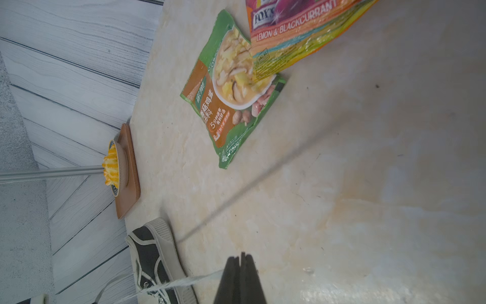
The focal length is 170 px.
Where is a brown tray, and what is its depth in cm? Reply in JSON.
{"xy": [129, 195], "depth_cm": 61.6}
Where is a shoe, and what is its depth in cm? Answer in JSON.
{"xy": [157, 268], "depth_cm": 32.6}
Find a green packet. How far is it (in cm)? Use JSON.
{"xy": [231, 101], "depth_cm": 20.5}
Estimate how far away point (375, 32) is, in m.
0.118
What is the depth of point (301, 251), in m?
0.169
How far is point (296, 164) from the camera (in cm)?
16.6
